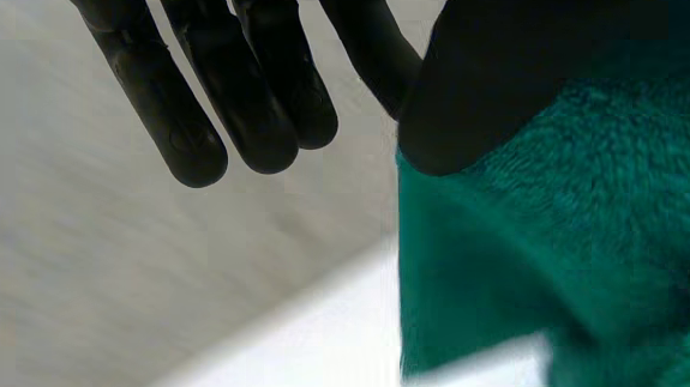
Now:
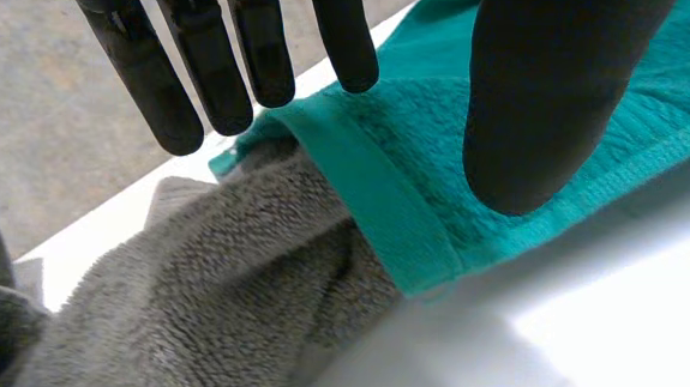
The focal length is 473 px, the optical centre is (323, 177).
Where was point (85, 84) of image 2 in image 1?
[23, 345]
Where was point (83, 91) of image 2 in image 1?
[19, 353]
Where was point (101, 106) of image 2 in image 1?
[36, 368]
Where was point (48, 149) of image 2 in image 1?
out of view
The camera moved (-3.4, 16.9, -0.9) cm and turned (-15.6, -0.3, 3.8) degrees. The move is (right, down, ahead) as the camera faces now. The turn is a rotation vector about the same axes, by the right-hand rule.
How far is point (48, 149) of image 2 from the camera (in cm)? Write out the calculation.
Match in image 1: out of view, so can't triangulate
Estimated depth ≈ 54.3 cm
